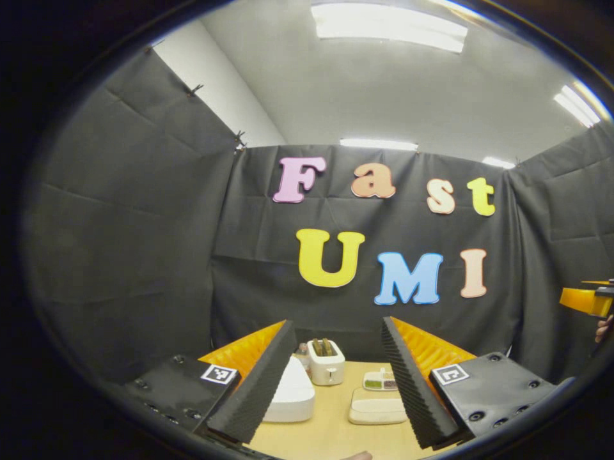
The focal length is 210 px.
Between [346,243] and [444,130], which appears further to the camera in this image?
[444,130]

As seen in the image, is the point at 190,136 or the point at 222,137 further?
the point at 222,137

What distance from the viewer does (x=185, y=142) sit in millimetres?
447

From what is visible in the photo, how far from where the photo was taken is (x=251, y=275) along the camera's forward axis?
54.1 centimetres

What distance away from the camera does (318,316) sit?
0.489 meters

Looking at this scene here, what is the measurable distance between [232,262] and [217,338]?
12.57 inches

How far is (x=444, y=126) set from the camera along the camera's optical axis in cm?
102.7

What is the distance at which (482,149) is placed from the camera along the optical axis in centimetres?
106.7

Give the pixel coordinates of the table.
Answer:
(326, 437)

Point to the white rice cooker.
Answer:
(293, 396)

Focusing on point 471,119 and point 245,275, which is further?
point 471,119

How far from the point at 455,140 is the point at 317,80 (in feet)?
3.685

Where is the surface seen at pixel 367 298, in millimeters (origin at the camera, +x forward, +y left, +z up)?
(468, -147, -195)

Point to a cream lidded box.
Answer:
[377, 407]

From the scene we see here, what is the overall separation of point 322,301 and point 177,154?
586 mm

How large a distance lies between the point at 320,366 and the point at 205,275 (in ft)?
1.434

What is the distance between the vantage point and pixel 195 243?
53.1cm

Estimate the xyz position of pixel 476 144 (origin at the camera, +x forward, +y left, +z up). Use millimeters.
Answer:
(1049, -1279, 794)

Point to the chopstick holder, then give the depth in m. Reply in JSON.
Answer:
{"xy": [326, 363], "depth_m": 0.315}

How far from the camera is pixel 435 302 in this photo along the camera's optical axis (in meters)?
0.426

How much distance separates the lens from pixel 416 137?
1240mm

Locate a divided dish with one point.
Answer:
[381, 381]
